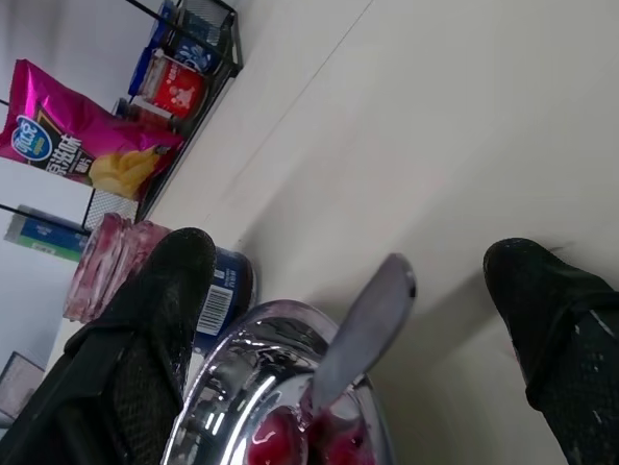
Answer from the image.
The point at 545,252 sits 85 mm from the camera.
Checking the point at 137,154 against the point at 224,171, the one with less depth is the point at 224,171.
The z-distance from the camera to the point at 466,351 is 108 mm.
